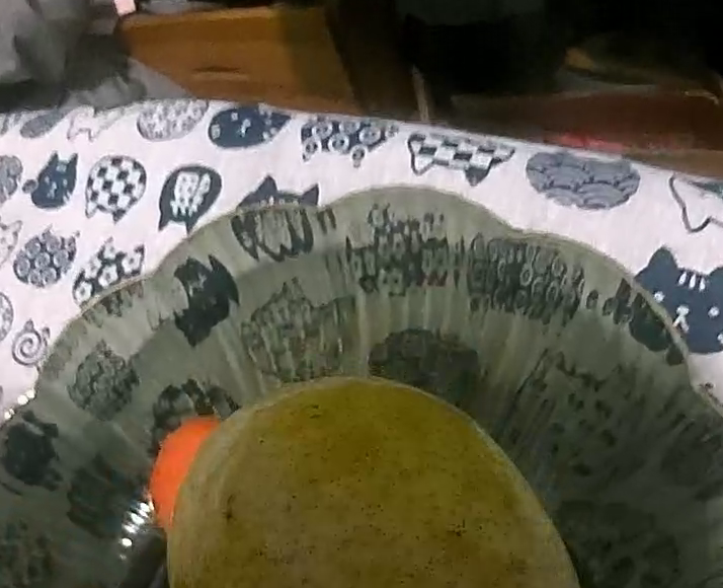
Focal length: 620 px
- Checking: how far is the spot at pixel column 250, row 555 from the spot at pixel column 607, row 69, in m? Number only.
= 0.654
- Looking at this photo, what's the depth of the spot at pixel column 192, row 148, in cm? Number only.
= 27.6
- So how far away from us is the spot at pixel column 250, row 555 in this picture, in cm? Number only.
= 8.1
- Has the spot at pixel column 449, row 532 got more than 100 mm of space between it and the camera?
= No.
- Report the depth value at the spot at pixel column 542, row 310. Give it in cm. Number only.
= 19.6
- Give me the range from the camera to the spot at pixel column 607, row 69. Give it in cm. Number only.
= 60.3
